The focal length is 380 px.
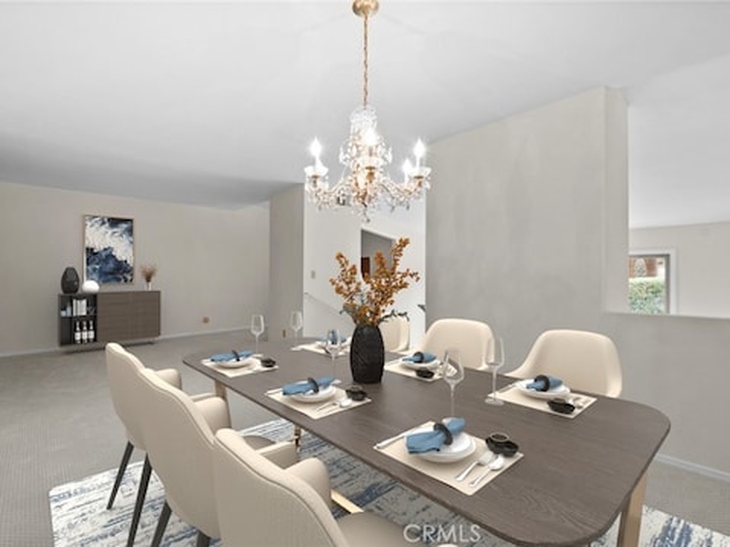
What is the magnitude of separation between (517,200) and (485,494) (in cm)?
265

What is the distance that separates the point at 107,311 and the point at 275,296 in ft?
8.06

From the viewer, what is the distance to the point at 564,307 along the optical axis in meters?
2.87

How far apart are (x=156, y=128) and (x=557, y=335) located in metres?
3.50

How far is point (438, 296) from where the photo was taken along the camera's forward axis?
12.2ft

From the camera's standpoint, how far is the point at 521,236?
10.1 ft

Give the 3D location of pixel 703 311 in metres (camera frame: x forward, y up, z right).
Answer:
(6.37, -0.62, 5.48)

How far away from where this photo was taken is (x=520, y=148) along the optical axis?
122 inches

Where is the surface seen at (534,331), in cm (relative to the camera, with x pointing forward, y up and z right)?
(304, -45, 132)

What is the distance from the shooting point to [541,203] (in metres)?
2.97

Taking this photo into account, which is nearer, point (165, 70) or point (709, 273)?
point (165, 70)

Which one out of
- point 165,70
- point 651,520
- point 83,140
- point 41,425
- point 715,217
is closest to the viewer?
point 651,520

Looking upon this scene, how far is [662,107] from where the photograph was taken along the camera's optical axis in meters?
2.94

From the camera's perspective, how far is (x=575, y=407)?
1.44 metres

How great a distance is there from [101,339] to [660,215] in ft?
28.3

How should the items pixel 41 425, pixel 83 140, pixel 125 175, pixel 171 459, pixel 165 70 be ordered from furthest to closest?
pixel 125 175
pixel 83 140
pixel 41 425
pixel 165 70
pixel 171 459

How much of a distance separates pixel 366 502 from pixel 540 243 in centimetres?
220

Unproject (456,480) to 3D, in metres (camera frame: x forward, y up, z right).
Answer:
(0.95, -0.51, 0.22)

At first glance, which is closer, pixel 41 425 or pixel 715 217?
pixel 41 425

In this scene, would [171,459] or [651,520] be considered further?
[651,520]

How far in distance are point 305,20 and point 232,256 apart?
19.7 ft

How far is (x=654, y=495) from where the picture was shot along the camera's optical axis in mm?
2097

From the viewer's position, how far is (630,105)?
9.74ft
